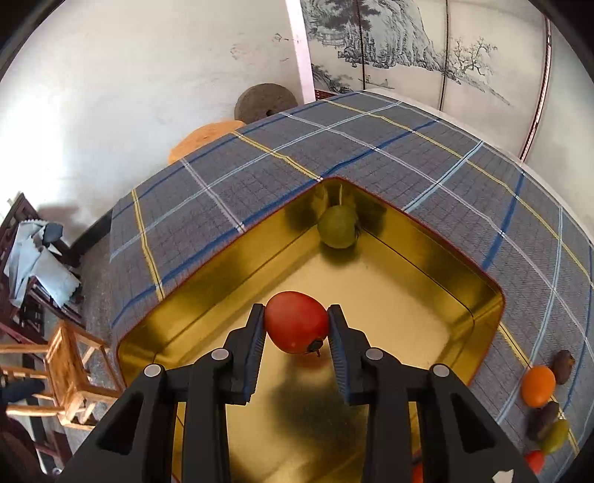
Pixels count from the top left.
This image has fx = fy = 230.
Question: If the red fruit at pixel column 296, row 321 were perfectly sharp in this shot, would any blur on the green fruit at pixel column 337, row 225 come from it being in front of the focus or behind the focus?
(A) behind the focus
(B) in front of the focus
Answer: (A)

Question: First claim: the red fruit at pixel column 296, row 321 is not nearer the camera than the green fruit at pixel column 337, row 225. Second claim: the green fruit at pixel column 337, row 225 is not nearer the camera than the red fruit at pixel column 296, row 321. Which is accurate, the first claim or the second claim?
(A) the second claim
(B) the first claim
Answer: (A)

